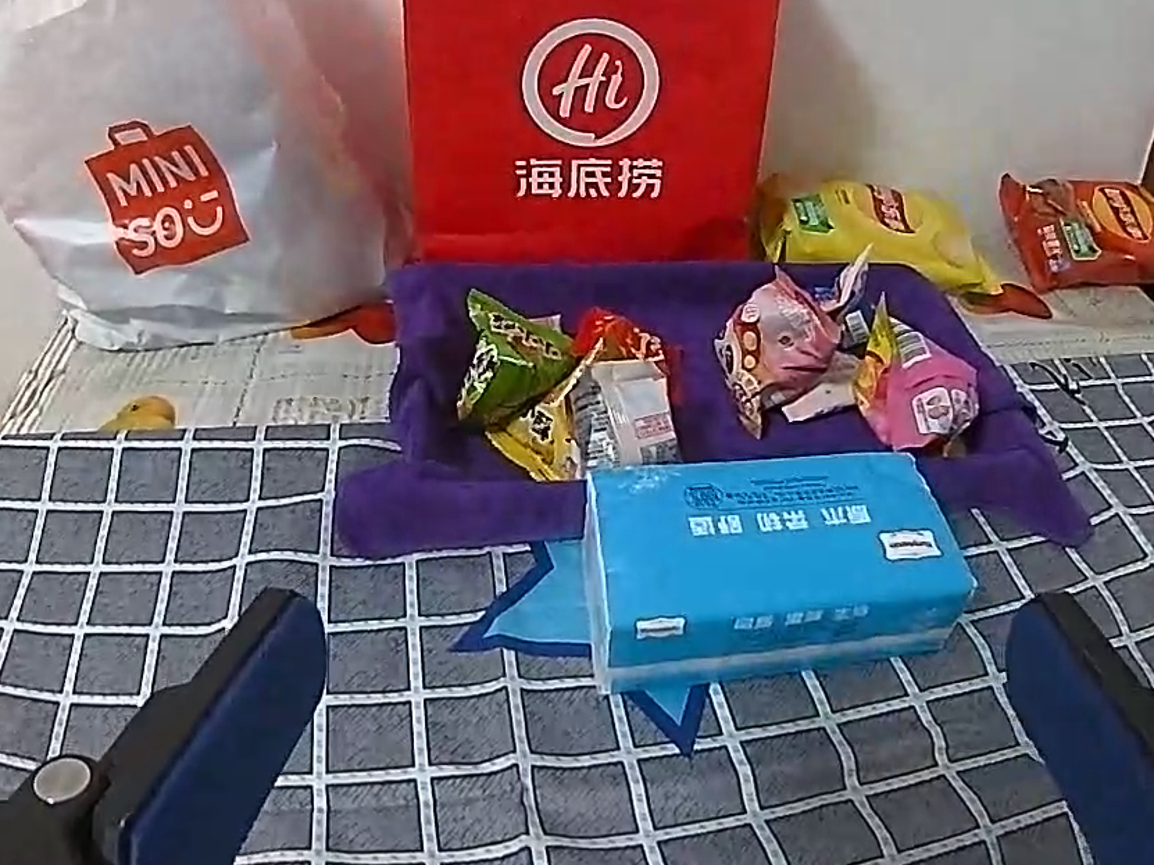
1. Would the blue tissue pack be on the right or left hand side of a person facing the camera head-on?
left
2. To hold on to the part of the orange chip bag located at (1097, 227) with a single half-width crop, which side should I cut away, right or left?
left
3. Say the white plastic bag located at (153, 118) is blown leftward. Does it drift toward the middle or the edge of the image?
the edge
